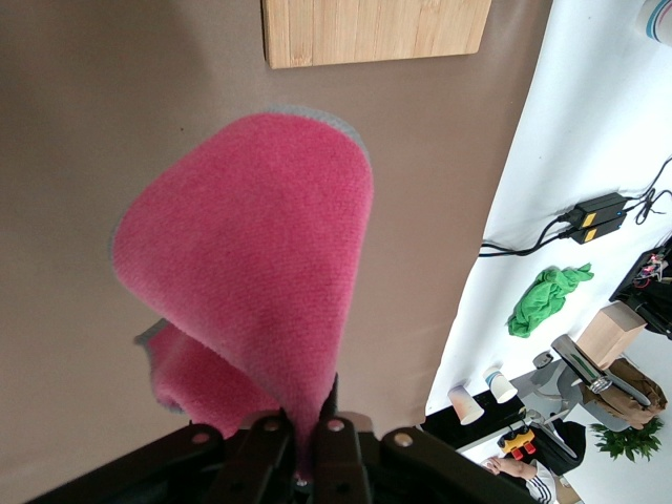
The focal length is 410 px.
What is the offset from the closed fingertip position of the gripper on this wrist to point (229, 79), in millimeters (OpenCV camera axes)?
(-93, -229, 216)

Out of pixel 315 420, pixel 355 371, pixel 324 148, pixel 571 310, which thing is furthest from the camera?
pixel 571 310

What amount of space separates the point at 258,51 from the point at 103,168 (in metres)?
0.184

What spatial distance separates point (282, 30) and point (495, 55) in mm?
265

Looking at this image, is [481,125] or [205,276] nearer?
[205,276]

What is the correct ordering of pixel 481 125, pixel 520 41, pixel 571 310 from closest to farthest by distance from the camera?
pixel 520 41 < pixel 481 125 < pixel 571 310

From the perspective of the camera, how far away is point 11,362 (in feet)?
1.561

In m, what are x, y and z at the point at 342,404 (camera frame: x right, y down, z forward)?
(0.008, 0.332, 0.911)

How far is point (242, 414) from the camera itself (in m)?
0.154

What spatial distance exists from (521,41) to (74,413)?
768 mm

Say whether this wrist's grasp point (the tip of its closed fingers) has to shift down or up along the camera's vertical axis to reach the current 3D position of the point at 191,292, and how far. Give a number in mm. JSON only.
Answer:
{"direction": "up", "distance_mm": 50}

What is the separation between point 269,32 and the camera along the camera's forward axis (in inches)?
14.18

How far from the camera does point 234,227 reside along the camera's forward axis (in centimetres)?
13.5

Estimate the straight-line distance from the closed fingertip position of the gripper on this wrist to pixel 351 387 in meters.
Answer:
0.745

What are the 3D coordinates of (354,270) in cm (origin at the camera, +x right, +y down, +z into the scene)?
(0.5, 0.5, 14.5)

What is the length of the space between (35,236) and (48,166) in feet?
0.262

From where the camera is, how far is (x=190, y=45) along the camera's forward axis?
350mm

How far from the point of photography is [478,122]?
1.767ft

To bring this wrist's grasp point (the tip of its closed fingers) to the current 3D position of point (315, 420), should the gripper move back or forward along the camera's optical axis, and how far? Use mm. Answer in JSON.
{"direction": "back", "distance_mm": 40}

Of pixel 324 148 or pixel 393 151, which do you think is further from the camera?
pixel 393 151

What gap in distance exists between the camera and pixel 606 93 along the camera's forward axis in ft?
1.974

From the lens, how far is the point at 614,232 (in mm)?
910

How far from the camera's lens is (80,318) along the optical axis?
478 mm

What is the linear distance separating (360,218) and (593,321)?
1.307m

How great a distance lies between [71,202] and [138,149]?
0.083m

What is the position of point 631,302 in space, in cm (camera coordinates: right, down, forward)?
(85.1, 13.5, 117.5)

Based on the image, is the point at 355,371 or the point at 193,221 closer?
the point at 193,221
